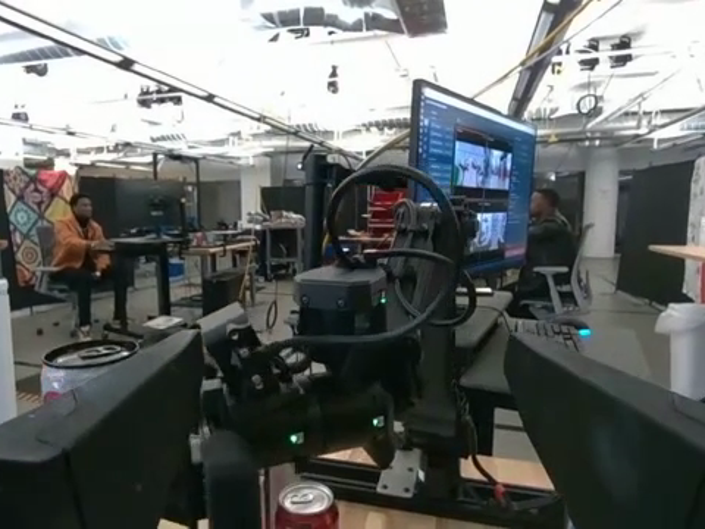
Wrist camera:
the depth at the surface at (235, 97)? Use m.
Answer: I'd say 5.11 m.
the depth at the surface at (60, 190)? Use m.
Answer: I'd say 4.81 m.
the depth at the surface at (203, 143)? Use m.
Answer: I'd say 5.32 m.
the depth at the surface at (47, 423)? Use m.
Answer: I'd say 0.06 m.
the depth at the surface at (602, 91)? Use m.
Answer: I'd say 5.14 m.
